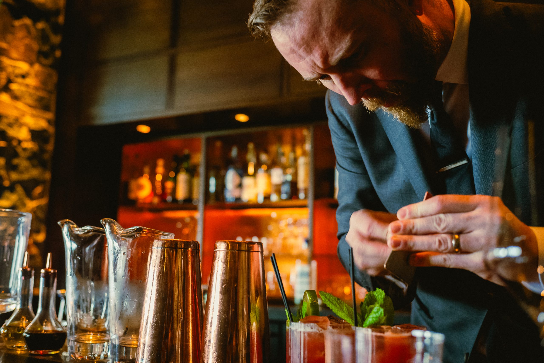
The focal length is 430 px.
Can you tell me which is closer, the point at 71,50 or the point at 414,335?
the point at 414,335

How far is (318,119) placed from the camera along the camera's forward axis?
2758 millimetres

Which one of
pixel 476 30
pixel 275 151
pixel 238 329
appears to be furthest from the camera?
pixel 275 151

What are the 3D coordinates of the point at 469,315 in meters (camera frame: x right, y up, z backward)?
(0.53, -0.36, -1.17)

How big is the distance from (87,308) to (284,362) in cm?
53

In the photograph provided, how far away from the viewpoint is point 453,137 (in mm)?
1132

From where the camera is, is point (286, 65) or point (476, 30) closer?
point (476, 30)

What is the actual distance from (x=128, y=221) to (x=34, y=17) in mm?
1684

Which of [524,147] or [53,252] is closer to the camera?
[524,147]

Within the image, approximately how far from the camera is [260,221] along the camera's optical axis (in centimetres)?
309

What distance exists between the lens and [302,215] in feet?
9.55

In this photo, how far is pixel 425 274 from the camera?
1.24 meters

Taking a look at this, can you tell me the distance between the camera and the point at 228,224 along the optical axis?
3.12m

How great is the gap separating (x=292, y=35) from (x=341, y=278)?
1.95m

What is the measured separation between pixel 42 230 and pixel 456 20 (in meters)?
3.07

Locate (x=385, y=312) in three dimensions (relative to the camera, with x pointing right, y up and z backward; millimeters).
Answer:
(167, -194, -641)

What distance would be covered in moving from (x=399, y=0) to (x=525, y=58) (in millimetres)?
319

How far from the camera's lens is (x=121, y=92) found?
3154 mm

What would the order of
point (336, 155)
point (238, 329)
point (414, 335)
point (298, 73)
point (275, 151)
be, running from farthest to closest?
1. point (275, 151)
2. point (298, 73)
3. point (336, 155)
4. point (238, 329)
5. point (414, 335)

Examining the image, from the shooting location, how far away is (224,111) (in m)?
2.79

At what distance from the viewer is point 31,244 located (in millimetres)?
3084

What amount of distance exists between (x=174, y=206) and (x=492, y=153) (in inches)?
97.7

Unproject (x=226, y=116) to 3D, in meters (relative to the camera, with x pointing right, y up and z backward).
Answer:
(-0.30, 0.43, -2.88)
